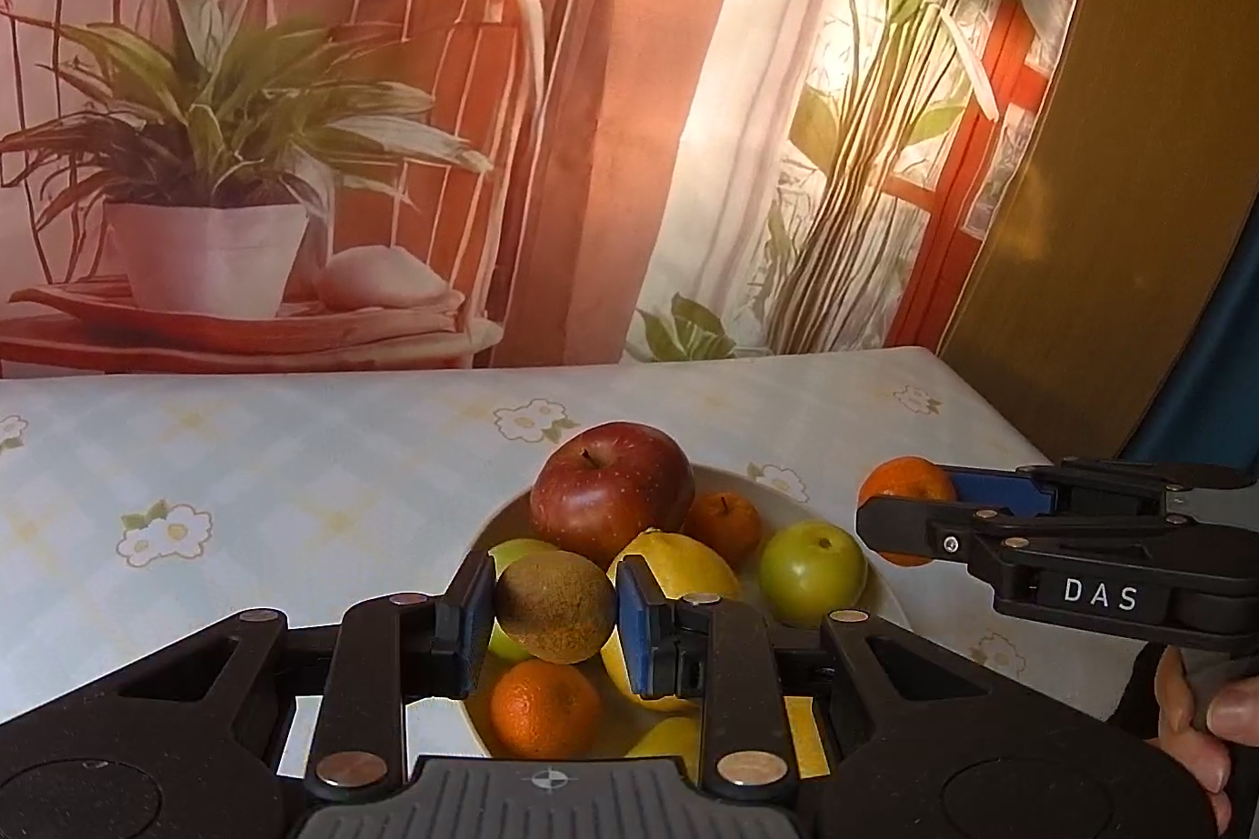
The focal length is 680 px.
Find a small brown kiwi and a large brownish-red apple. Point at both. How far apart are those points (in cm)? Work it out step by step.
Small brown kiwi: at (552, 598), depth ≈ 13.9 cm
Large brownish-red apple: at (617, 480), depth ≈ 25.1 cm
Gap across the image ≈ 2.8 cm
Depth gap = 25.1 - 13.9 = 11.2 cm
Distance = √(gap across the image² + depth gap²) = √(2.8² + 11.2²) = 11.5 cm
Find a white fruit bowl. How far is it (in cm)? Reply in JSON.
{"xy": [627, 722], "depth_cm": 22.5}
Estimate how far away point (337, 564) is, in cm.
26.9
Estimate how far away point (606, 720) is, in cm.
22.4
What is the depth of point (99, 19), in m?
0.284
